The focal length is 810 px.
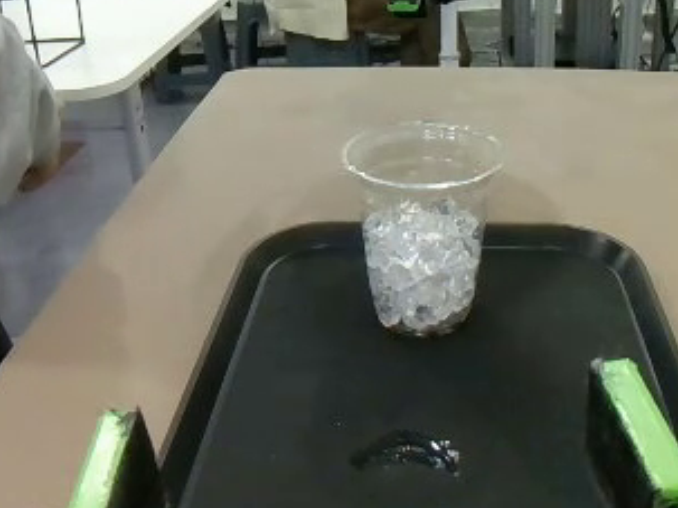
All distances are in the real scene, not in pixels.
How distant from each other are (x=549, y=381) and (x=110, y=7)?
1.040 m

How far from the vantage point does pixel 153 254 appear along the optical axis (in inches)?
22.96

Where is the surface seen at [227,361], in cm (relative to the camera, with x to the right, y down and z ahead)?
(-6.4, 6.3, 46.4)

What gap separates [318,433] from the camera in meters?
0.413

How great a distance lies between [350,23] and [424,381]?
213.4 cm

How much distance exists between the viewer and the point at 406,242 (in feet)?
1.424

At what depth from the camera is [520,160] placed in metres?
0.691

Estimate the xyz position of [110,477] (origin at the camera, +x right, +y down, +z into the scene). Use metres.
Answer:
(-0.036, 0.036, 0.121)

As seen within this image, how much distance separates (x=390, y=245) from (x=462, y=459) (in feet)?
0.399

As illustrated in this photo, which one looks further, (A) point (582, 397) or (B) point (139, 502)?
(A) point (582, 397)

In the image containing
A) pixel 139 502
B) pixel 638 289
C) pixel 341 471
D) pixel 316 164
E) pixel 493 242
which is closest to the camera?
pixel 139 502

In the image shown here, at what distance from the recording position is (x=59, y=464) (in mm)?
398

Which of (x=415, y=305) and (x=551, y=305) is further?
(x=551, y=305)

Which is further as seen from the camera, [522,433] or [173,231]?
[173,231]

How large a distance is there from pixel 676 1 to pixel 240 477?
2.444 m

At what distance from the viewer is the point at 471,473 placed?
1.251 ft

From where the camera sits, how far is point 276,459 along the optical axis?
0.397 metres

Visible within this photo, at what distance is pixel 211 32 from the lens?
3.134 metres

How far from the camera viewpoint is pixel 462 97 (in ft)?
2.703

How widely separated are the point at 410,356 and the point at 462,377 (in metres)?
0.033

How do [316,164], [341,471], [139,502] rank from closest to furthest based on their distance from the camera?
[139,502] < [341,471] < [316,164]

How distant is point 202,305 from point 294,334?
7.1cm

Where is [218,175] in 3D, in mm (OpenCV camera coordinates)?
(-104, -66, 690)
